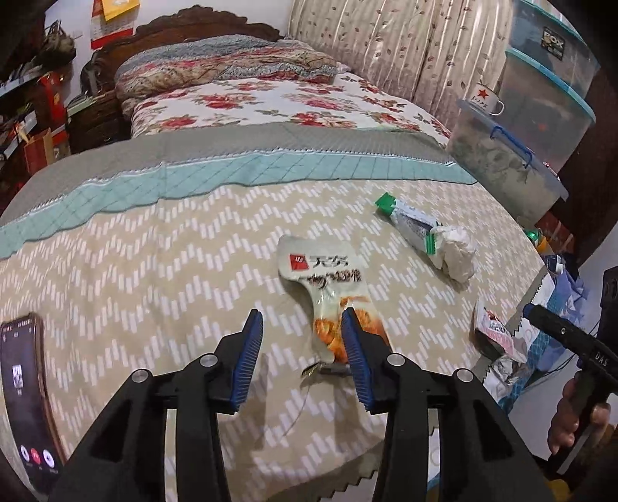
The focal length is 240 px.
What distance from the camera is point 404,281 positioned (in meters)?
0.218

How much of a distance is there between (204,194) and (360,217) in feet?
0.586

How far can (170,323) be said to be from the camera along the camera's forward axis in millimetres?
146

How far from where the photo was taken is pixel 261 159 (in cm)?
30.6

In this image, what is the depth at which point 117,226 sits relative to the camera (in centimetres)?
18.5

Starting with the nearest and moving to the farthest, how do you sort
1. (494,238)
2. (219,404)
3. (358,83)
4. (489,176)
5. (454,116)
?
1. (219,404)
2. (494,238)
3. (489,176)
4. (454,116)
5. (358,83)

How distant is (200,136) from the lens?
1.129 feet

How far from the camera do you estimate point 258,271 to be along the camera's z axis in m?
0.192

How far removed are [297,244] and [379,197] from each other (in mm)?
158

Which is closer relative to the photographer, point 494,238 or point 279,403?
point 279,403

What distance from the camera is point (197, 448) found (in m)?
0.040

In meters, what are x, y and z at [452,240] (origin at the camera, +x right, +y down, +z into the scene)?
(0.150, -0.020, 0.204)

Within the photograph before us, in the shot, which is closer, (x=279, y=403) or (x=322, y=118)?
(x=279, y=403)

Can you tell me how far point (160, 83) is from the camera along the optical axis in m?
0.748

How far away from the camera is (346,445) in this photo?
121 mm

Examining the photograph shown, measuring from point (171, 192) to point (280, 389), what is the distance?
0.228 meters

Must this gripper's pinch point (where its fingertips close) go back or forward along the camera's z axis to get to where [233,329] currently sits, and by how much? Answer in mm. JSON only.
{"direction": "forward", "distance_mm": 27}

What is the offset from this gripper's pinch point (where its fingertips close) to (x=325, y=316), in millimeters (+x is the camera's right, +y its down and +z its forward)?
(16, 5, 32)

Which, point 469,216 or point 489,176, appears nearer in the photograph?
point 469,216

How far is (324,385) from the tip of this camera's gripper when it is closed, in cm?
5.6

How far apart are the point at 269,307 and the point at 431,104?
1560 millimetres

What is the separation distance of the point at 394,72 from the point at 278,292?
5.562 ft

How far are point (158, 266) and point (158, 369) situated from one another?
0.085m

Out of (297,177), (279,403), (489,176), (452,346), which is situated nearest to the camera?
(279,403)

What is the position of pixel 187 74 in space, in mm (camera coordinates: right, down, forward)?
(-587, -943, 820)

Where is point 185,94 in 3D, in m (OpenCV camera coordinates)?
(-0.526, -0.743, 0.773)

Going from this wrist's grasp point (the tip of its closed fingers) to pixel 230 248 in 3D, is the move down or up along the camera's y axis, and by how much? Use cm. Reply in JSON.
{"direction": "up", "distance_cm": 4.5}
